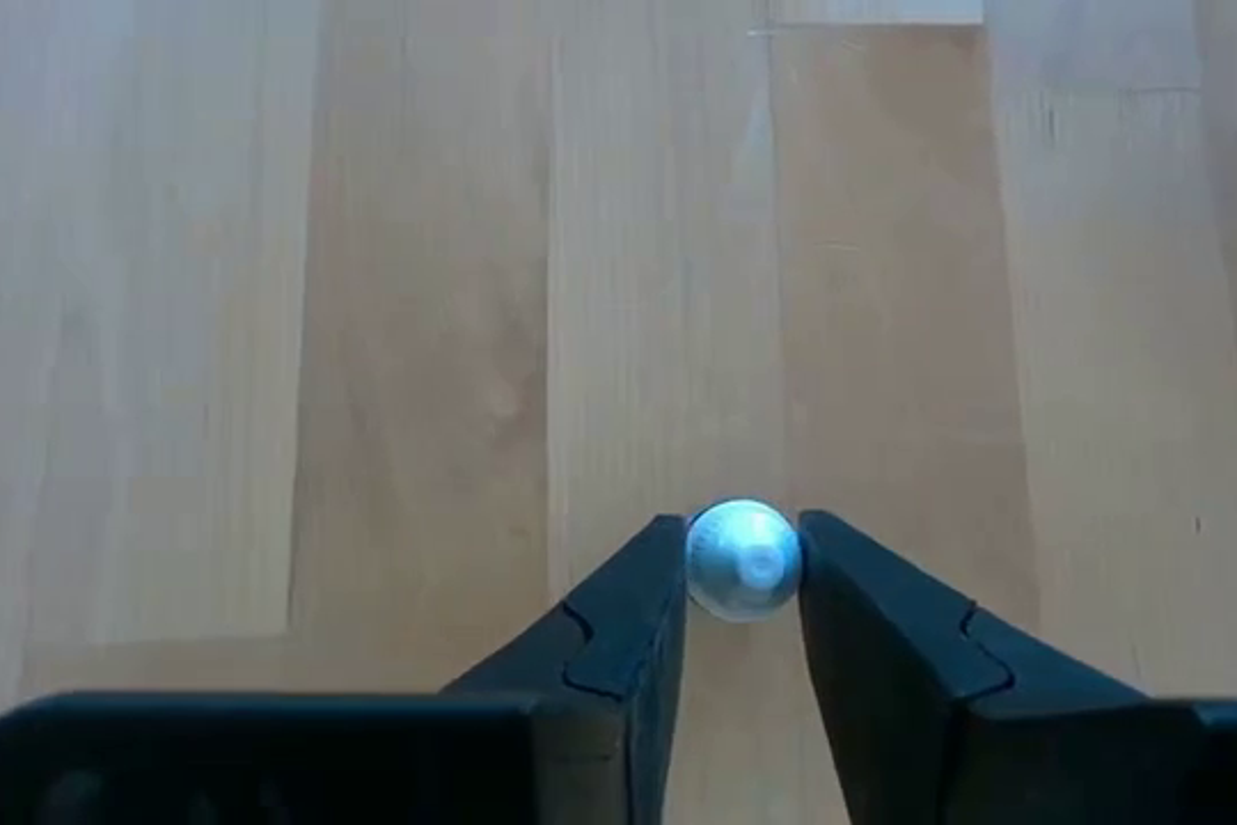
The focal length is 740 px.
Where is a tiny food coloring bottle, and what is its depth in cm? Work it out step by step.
Pixel: (741, 562)
Edges: (743, 500), (743, 622)
Span in pixels = 622 - 500 = 122 px
Physical span ~ 1.7 cm
Depth = focal length * physical span / span in pixels = 740 * 1.7 / 122 = 10.3 cm
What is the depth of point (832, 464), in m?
0.143
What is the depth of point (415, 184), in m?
0.151
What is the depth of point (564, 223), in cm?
15.0
